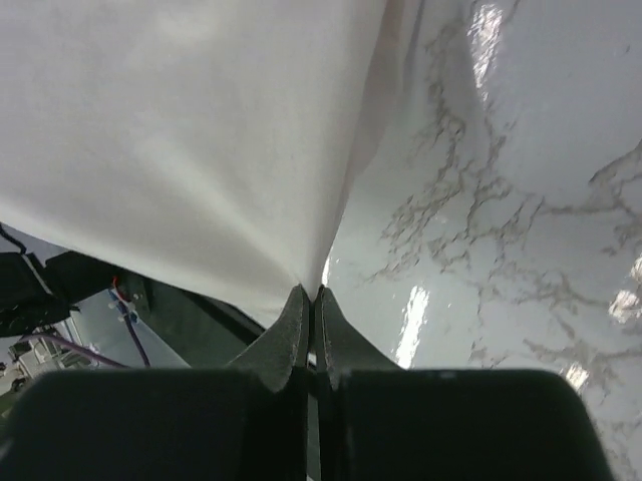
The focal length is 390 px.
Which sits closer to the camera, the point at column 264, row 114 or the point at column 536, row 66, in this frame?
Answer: The point at column 536, row 66.
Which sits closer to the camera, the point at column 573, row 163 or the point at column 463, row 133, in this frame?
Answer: The point at column 573, row 163.
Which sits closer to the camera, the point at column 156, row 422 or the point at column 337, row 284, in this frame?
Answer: The point at column 156, row 422.
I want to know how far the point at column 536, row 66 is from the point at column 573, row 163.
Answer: About 1.4 inches.
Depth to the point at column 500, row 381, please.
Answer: About 1.3 inches.
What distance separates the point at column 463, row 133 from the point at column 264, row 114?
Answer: About 3.4 inches.
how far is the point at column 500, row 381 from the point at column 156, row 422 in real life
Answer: About 1.1 inches.
